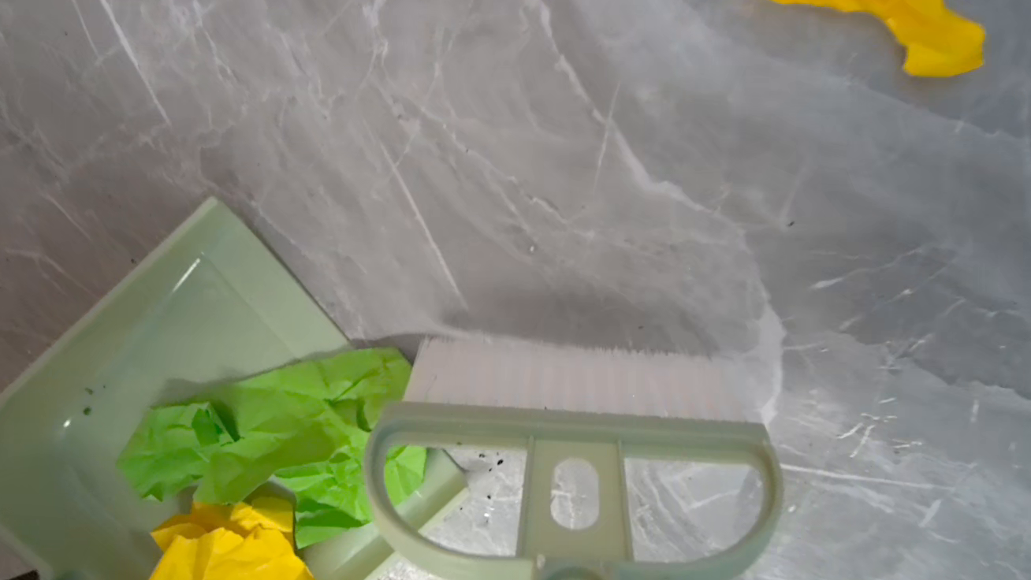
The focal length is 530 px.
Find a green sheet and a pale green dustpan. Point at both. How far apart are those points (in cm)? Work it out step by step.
Green sheet: pixel (281, 425), depth ~ 18.5 cm
Pale green dustpan: pixel (208, 317), depth ~ 19.6 cm
Difference in the image plane ~ 4.9 cm
Depth difference = 19.6 - 18.5 = 1.1 cm
Straight-line distance = sqrt(difference in the image plane**2 + depth difference**2) = sqrt(4.9**2 + 1.1**2) = 5.0 cm
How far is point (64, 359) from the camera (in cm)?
18.8
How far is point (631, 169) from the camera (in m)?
0.188
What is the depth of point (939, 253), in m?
0.186
